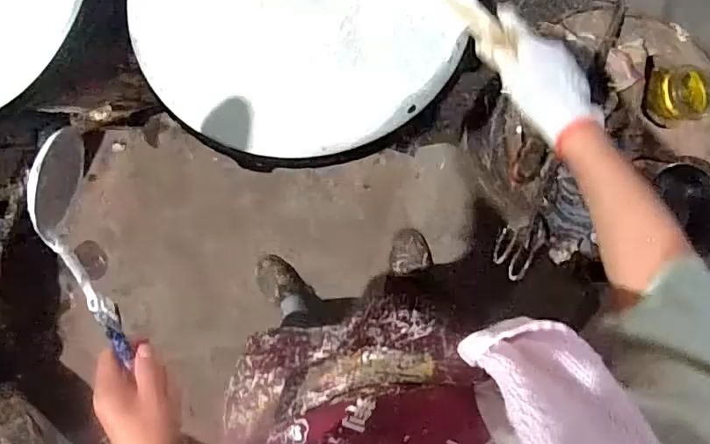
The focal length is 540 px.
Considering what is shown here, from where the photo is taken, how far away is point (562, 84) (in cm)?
49.0

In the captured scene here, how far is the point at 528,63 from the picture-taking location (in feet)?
1.67

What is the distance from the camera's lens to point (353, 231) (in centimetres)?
137.1

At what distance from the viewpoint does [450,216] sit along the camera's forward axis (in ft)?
4.46

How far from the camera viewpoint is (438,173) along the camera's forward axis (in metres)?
1.35

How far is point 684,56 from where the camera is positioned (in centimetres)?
66.7

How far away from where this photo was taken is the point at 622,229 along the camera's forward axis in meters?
0.41

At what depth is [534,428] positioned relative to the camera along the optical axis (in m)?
0.24

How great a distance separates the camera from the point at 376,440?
33.7cm
